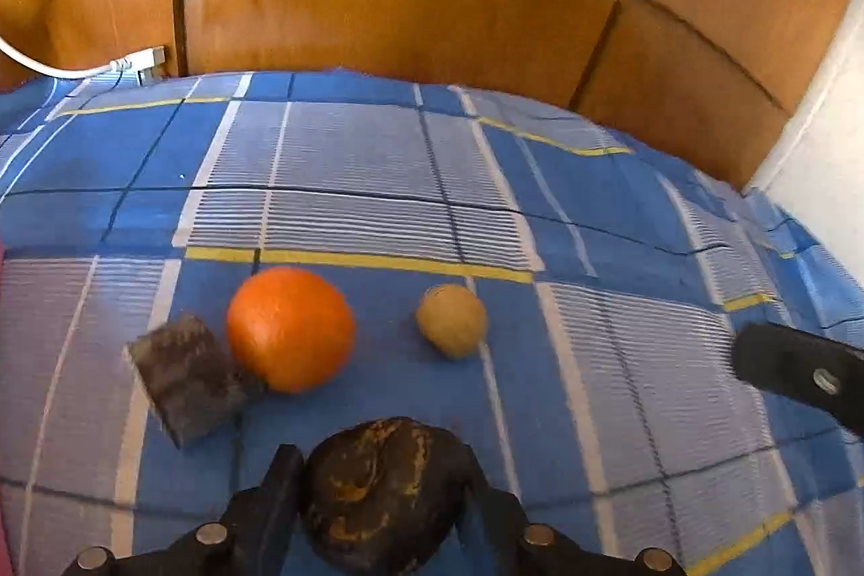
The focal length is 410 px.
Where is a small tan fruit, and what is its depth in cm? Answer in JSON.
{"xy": [452, 321], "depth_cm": 15.1}
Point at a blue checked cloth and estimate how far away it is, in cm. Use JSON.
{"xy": [577, 416], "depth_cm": 15.7}
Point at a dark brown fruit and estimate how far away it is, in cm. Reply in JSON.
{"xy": [383, 500], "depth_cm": 9.3}
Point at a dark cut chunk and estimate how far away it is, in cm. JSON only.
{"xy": [189, 376], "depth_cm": 10.7}
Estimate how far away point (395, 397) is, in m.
0.15
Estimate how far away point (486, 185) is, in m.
0.23
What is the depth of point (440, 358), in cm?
16.1
